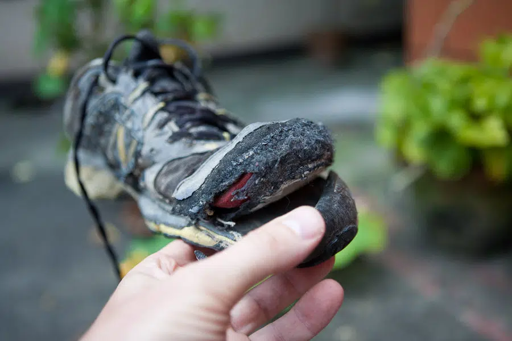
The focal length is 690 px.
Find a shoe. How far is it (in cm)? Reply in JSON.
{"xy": [195, 153], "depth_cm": 44.9}
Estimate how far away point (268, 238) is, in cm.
36.6
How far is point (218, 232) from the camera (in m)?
0.40
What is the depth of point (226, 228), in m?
0.40
